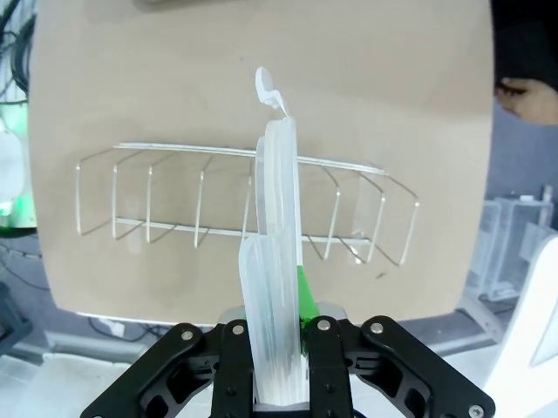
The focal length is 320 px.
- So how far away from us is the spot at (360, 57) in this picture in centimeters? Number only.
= 31.0
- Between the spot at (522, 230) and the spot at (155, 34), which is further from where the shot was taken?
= spot at (522, 230)
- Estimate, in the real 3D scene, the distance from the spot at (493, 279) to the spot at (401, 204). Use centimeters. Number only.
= 148.7
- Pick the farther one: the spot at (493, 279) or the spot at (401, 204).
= spot at (493, 279)
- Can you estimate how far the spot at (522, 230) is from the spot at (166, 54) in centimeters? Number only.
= 181.0
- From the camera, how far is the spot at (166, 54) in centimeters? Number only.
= 29.6
